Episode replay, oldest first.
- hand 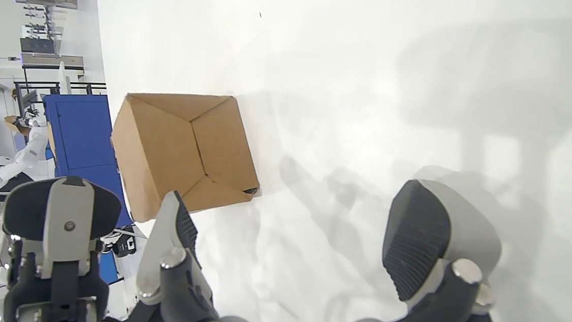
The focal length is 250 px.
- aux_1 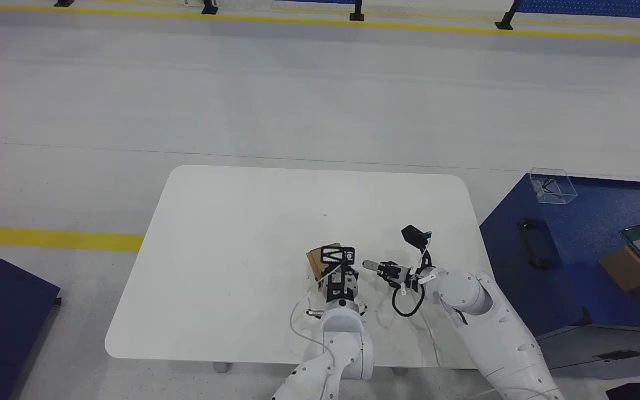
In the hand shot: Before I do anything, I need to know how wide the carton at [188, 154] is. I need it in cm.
10.5 cm.
